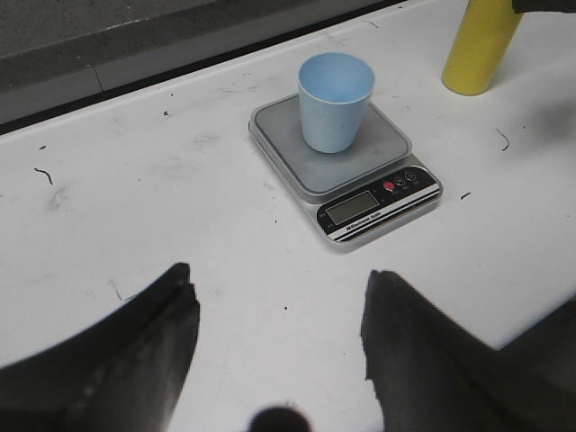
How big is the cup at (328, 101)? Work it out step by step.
True size ≈ 9.9 cm
Endpoints: (315, 148), (343, 53)
Size in the image = √((343 − 315)² + (148 − 53)²) = 99 px
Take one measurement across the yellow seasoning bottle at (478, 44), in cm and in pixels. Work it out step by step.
True size ≈ 5.9 cm
Endpoints: (457, 36), (503, 53)
Size in the image = √((503 − 457)² + (53 − 36)²) = 49 px
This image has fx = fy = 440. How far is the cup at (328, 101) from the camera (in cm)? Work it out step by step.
Distance = focal length × true size / size in the image = 440 × 9.9 / 99 = 44.0 cm
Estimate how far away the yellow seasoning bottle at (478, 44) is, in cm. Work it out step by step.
Distance = focal length × true size / size in the image = 440 × 5.9 / 49 = 53.0 cm
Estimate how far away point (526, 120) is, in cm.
57.1
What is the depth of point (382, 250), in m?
0.450
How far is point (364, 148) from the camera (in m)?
0.484
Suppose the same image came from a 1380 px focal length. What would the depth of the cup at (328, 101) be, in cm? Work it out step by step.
Distance = focal length × true size / size in the image = 1380 × 9.9 / 99 = 138.0 cm
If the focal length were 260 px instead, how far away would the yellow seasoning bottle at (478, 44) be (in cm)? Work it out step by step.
Distance = focal length × true size / size in the image = 260 × 5.9 / 49 = 31.3 cm
